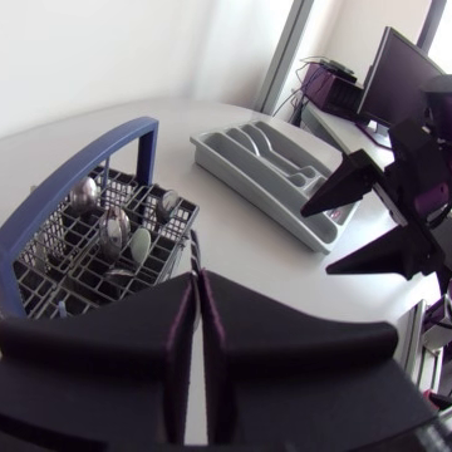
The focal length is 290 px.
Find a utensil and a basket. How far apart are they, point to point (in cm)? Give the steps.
Utensil: at (166, 206), depth: about 28.5 cm
Basket: at (40, 280), depth: about 20.6 cm
Offset in the image plane: about 11.7 cm
Depth offset = 28.5 - 20.6 = 7.9 cm
Straight-line distance = sqrt(offset in the image plane^2 + depth offset^2) = sqrt(11.7^2 + 7.9^2) = 14.1 cm
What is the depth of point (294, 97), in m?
1.50
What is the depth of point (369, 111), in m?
1.06
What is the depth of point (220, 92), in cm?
113.4
